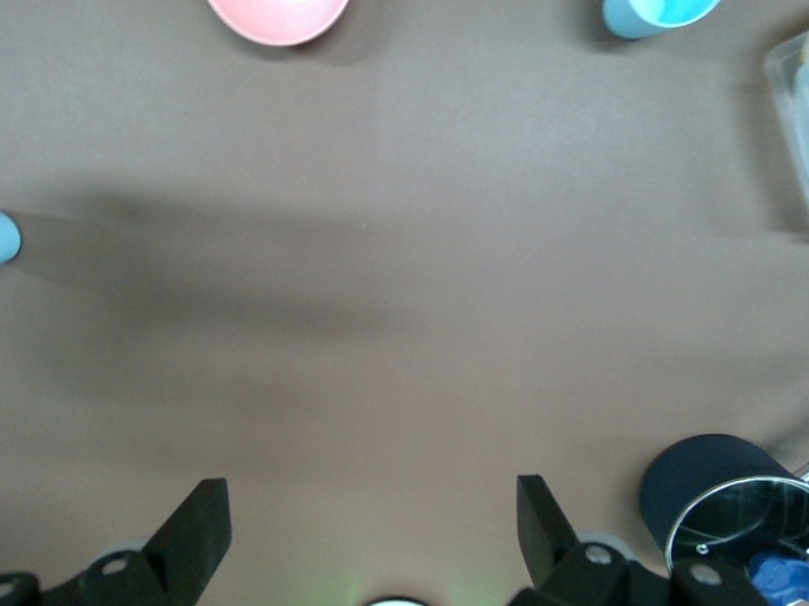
required lateral move for the cup at (633, 19): right
up-down alignment to the cup at (633, 19), tool frame (millimetres; count down as positive): -267
